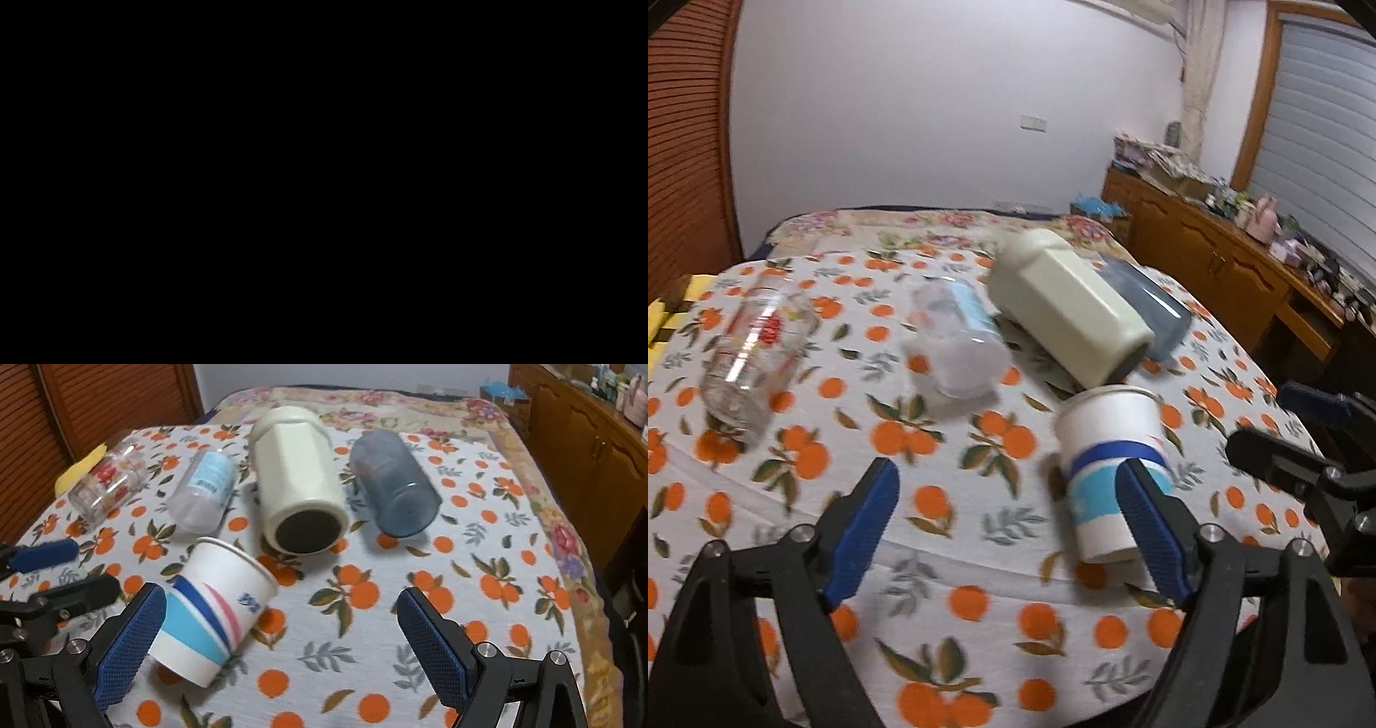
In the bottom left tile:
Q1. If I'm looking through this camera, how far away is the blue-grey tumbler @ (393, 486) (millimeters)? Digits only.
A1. 229

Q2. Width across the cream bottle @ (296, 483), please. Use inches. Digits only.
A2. 3

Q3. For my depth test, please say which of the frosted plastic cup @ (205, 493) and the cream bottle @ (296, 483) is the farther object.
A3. frosted plastic cup

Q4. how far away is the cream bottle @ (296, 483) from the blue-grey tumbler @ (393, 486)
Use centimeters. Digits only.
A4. 8

